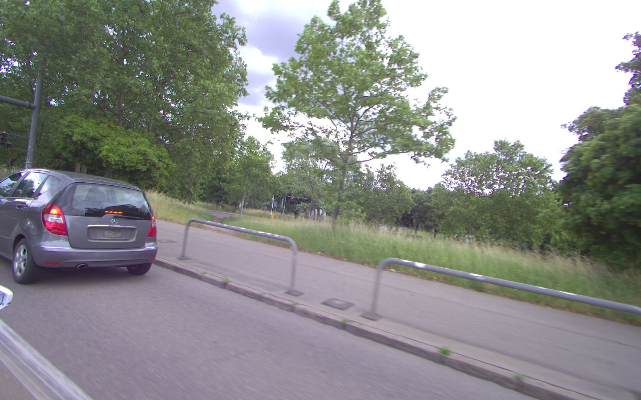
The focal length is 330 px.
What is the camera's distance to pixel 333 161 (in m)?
12.8

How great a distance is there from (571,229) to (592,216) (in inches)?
24.1

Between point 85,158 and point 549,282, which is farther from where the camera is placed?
point 85,158

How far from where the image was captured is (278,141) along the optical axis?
1147 cm

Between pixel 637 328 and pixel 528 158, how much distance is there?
3485 centimetres

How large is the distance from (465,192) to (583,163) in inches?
1330

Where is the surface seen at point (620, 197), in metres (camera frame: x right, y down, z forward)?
(6.27, -0.23, 6.93)

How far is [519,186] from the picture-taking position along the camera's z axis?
1405 inches

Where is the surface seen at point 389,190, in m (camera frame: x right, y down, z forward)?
(10.47, -2.80, 51.01)

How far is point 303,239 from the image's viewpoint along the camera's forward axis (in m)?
11.1

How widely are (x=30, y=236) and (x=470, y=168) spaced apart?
1572 inches

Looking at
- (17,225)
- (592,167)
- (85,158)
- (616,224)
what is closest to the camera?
(17,225)

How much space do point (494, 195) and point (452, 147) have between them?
102 feet

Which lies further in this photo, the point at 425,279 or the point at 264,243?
the point at 264,243

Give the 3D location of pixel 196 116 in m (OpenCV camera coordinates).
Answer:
(-7.75, -5.50, 20.41)

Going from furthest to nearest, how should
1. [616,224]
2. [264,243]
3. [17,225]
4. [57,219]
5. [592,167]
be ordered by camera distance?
[264,243], [592,167], [616,224], [17,225], [57,219]

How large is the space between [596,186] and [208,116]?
1757 cm

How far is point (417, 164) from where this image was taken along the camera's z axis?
35.9ft

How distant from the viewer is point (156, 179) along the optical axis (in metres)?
18.1

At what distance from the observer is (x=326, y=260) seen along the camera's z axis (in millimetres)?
9003

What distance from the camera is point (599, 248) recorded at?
836 cm

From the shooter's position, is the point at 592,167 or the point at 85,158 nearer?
the point at 592,167

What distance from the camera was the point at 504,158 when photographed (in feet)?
133
